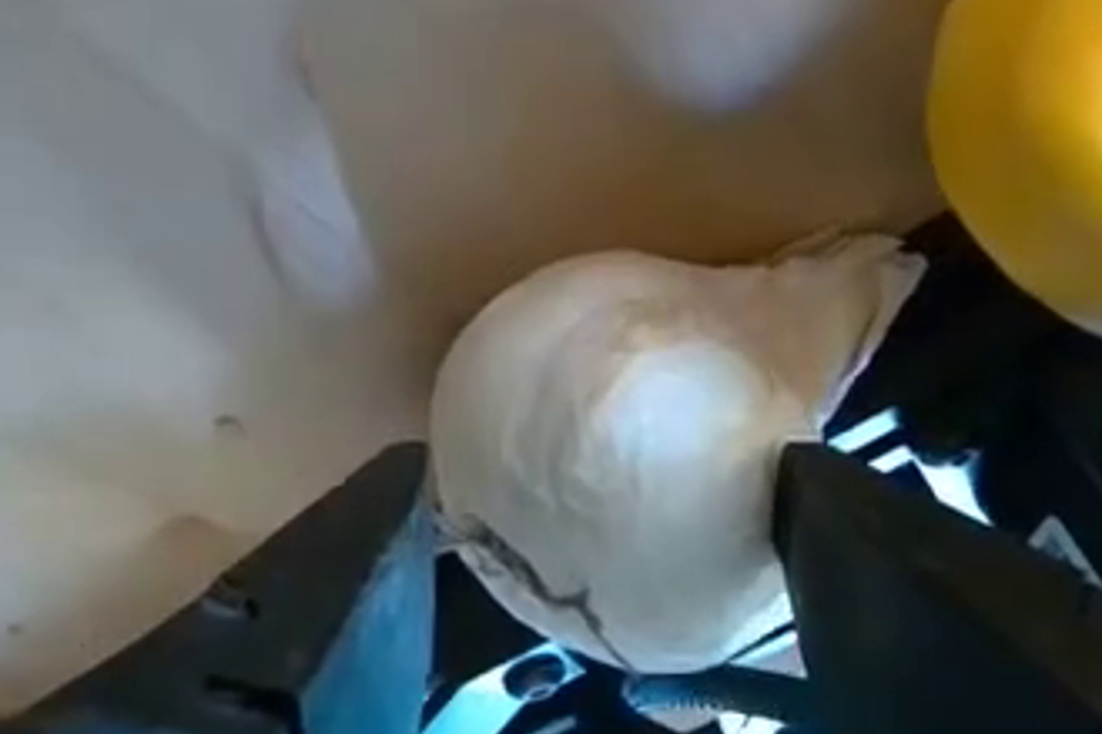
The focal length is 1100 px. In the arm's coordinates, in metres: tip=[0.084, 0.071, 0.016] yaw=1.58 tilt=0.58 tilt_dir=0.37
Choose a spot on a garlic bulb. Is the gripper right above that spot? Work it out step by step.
Garlic bulb: pixel (634, 377)
Going straight down, the gripper lands at: (613, 501)
Gap right in the image ≈ 0.003 m
Gap up in the image ≈ 0.011 m
Image right, in the arm's axes = (cos(yaw), sin(yaw)) = (cos(1.58), sin(1.58)) = (-0.009, 1.000)
Image up, in the arm's axes = (-sin(yaw), cos(yaw)) = (-1.000, -0.009)
Move = gap right * image right + gap up * image up = 0.003 * (-0.009, 1.000) + 0.011 * (-1.000, -0.009) = (-0.011, 0.003) m
Goal = tip + move = (0.084, 0.071) + (-0.011, 0.003) = (0.073, 0.074) m
Length of the move = sqrt((-0.011)^2 + 0.003^2) = 0.011 m
Lined up (within 0.02 m)? 0.011 < 0.02, so yes
